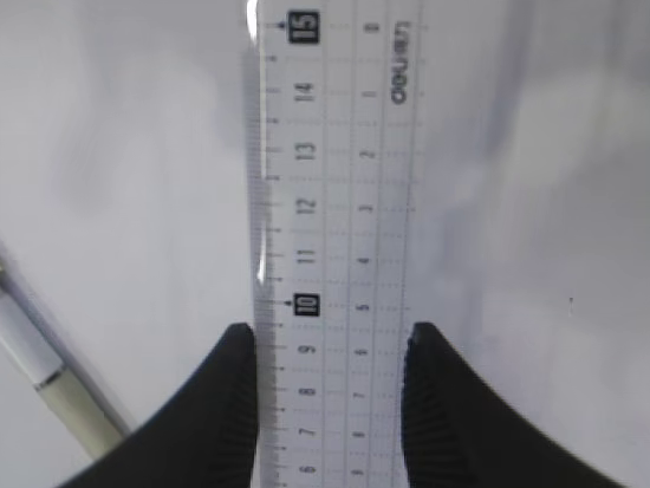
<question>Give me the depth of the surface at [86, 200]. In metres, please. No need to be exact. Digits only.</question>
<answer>0.18</answer>
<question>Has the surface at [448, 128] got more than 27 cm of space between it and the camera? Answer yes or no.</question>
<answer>No.</answer>
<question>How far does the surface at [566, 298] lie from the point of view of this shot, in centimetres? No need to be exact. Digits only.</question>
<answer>18</answer>
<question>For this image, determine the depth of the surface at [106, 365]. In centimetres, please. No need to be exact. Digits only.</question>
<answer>20</answer>
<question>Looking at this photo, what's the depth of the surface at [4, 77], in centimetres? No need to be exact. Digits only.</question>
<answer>17</answer>
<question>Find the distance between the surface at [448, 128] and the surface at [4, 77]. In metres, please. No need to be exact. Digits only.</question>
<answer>0.13</answer>
